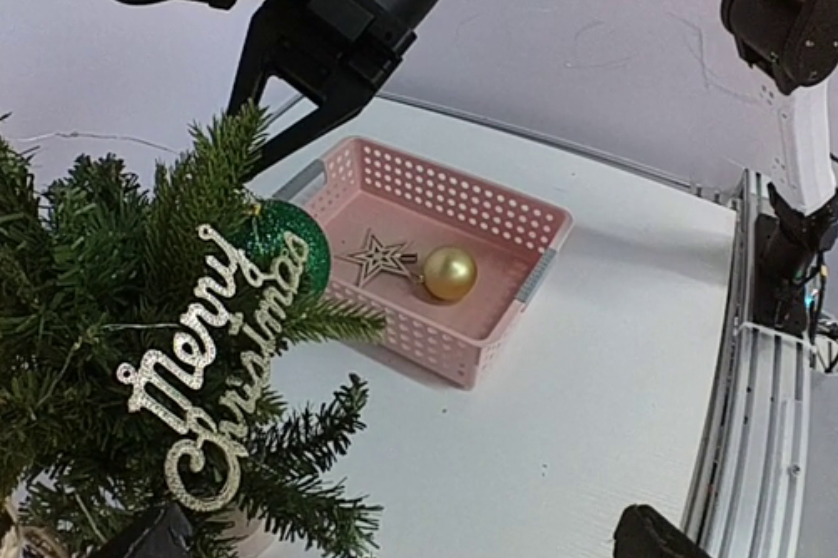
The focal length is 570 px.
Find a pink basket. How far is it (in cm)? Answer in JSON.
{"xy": [381, 191], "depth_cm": 71.7}
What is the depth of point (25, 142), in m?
0.523
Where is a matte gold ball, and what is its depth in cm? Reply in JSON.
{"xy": [448, 266], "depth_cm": 58.7}
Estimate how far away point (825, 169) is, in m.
0.448
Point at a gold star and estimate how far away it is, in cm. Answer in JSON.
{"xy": [378, 258], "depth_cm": 65.3}
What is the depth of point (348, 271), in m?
0.641
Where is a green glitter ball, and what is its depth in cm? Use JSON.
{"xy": [262, 234], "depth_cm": 22.6}
